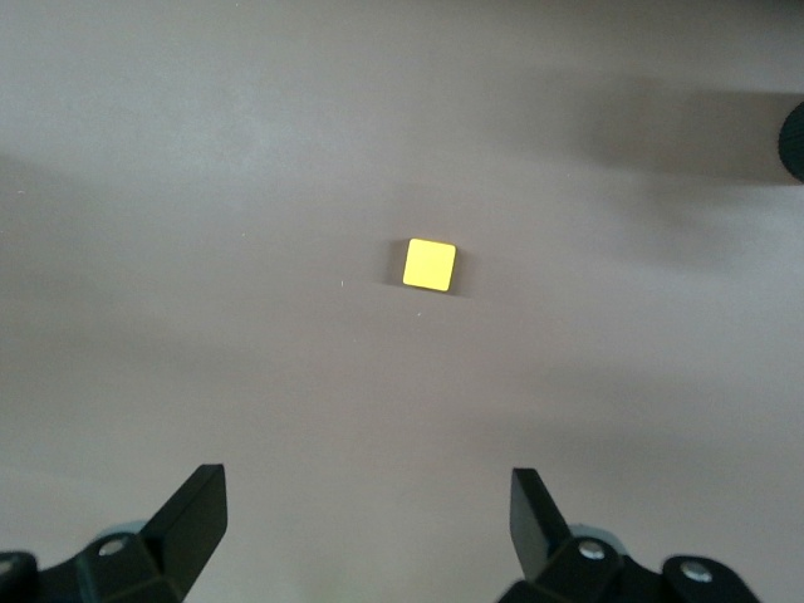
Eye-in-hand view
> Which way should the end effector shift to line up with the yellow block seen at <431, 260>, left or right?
right
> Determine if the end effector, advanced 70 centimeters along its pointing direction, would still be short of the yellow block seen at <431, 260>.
nope
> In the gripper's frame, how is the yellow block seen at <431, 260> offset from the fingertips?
right by 4.2 centimeters, up by 6.4 centimeters and forward by 36.7 centimeters
